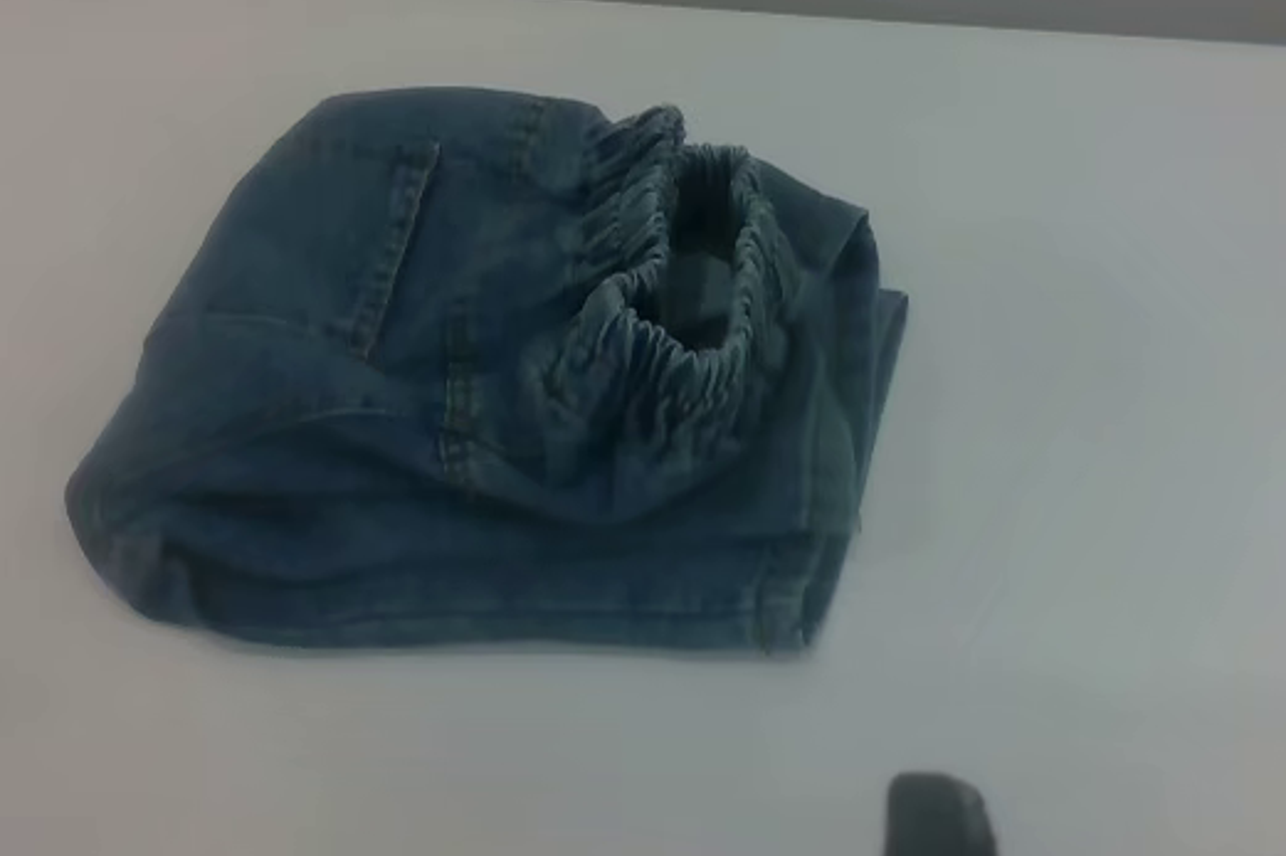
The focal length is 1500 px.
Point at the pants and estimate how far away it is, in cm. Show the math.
Pixel: (485, 388)
Edge pixels: (138, 364), (889, 376)
Span in the image = √((889 − 138)² + (376 − 364)²) = 751 px
Physical span ≈ 27.5 cm
Depth = focal length × physical span / span in the image = 1500 × 27.5 / 751 = 54.9 cm
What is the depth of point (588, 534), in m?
0.517
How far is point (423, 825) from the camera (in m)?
0.458
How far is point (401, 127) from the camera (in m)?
0.604
